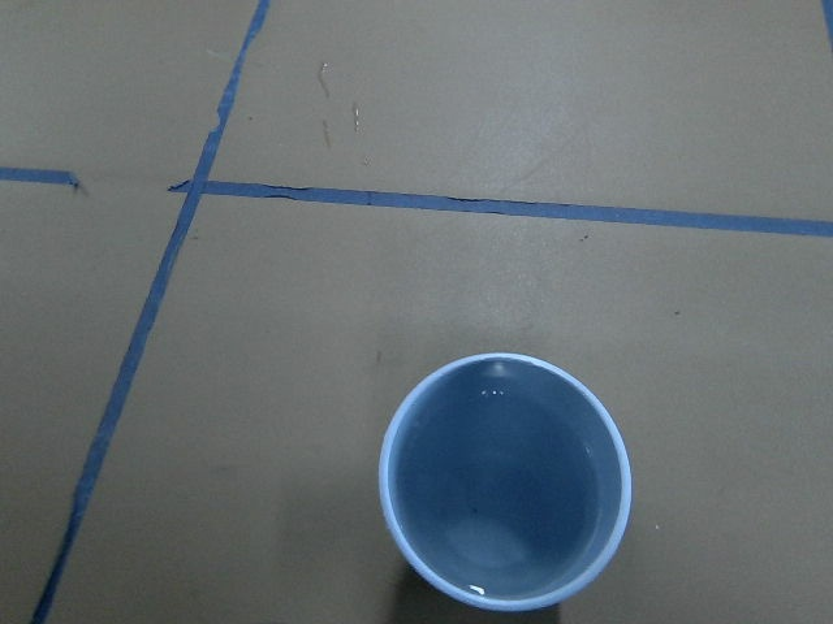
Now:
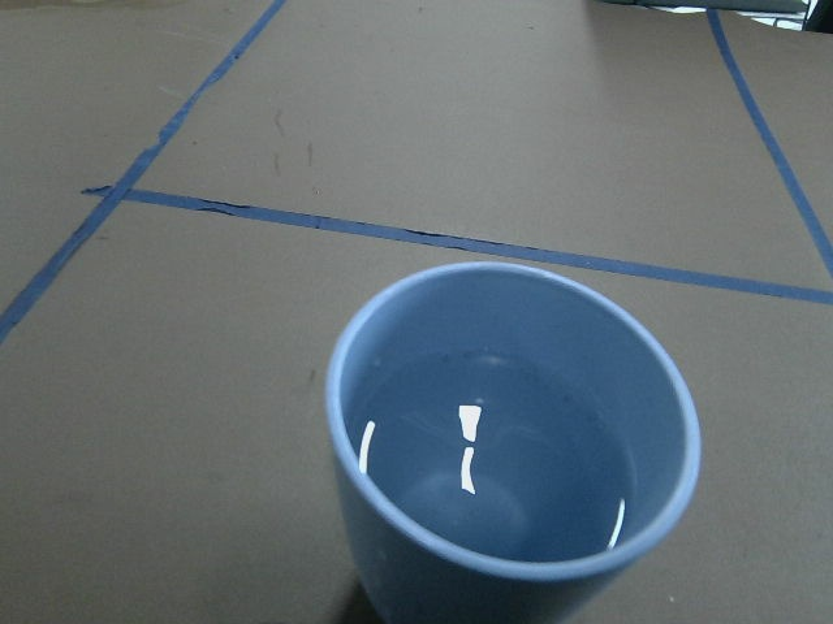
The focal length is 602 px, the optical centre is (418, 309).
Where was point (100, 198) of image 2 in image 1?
[184, 194]
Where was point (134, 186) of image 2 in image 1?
[209, 178]
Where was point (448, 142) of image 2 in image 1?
[485, 80]
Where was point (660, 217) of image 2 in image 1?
[695, 150]
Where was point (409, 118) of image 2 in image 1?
[446, 54]
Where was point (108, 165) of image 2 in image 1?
[183, 156]
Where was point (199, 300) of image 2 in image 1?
[282, 293]
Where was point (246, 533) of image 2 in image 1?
[344, 489]
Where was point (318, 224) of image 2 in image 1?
[369, 200]
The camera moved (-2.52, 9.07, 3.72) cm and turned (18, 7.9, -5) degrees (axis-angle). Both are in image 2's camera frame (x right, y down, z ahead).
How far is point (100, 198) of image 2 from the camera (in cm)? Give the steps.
In image 1: (184, 194)
Lens distortion: small
Without the rotation = (184, 194) rotated by (-18, -7.9, 5) degrees = (90, 359)
Shift in y = 359 − 198 = 161 px
Pixels from centre = 359 − 309 = 50 px
Depth = (focal length × move down − pixels from centre × move ahead) ÷ shift = (602 × 9.07 − 50 × 3.72) ÷ 161 = (5460.14 − 186) ÷ 161 = 5274.14 ÷ 161 = 32.8 cm
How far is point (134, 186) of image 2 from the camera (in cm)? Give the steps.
In image 1: (209, 178)
Lens distortion: small
Without the rotation = (209, 178) rotated by (-18, -7.9, 5) degrees = (121, 345)
Shift in y = 345 − 186 = 159 px
Pixels from centre = 345 − 309 = 36 px
Depth = (focal length × move down − pixels from centre × move ahead) ÷ shift = (602 × 9.07 − 36 × 3.72) ÷ 159 = (5460.14 − 133.92) ÷ 159 = 5326.22 ÷ 159 = 33.5 cm
